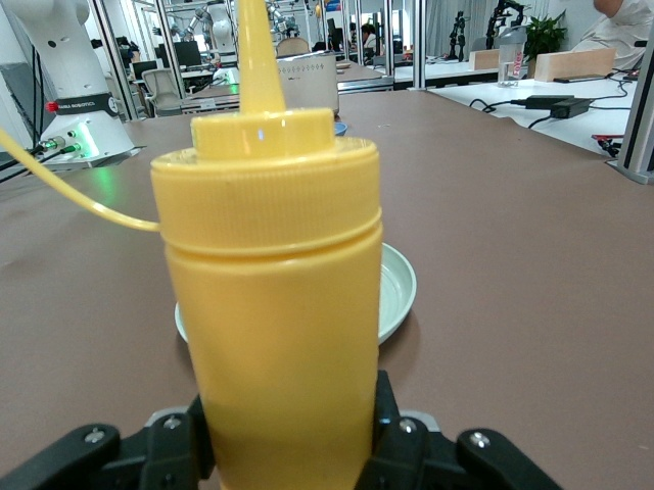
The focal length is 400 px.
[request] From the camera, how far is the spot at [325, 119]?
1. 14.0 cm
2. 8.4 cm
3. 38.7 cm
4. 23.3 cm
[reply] 2.
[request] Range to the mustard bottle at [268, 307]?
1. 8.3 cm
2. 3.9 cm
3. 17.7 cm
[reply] 1.
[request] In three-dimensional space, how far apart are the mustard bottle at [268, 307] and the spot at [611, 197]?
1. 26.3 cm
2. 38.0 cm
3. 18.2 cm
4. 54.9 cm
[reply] 4.
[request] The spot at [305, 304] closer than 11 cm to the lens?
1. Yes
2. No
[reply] 1.
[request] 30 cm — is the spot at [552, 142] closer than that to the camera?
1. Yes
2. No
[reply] 2.
